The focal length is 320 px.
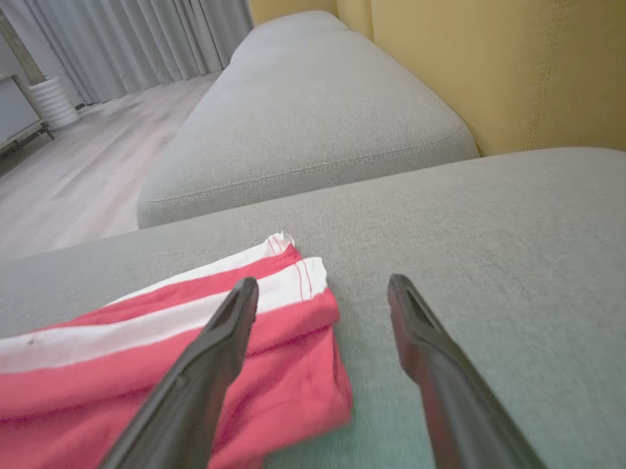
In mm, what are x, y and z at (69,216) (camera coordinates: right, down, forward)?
(-1035, -76, 1368)

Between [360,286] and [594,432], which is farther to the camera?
[360,286]

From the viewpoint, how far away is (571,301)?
0.17m

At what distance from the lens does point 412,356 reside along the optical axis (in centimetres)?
8.0

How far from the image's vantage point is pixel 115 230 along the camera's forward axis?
1.17 metres

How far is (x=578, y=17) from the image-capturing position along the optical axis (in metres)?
0.34

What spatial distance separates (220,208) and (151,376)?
1.182ft

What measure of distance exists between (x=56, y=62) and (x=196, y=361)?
4.28 meters

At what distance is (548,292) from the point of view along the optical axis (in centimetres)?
18.1

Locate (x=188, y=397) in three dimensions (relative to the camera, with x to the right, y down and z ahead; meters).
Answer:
(-0.026, 0.034, 0.065)

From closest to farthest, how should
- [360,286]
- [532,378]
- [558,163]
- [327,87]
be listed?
[532,378]
[360,286]
[558,163]
[327,87]

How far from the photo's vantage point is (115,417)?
0.471 feet

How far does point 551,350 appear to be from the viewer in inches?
6.05

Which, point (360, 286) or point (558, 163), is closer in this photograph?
point (360, 286)

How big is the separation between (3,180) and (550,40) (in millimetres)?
2783

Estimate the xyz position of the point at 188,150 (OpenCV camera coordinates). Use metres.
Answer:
(-0.214, -0.143, 0.566)

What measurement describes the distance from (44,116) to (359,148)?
3079 mm

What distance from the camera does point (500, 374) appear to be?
149mm

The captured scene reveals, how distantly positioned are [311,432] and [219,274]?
0.13m

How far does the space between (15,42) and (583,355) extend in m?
3.73

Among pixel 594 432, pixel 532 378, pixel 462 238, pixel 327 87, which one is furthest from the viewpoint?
pixel 327 87

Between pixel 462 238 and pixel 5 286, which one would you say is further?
pixel 5 286

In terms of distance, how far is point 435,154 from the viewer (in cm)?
47.0
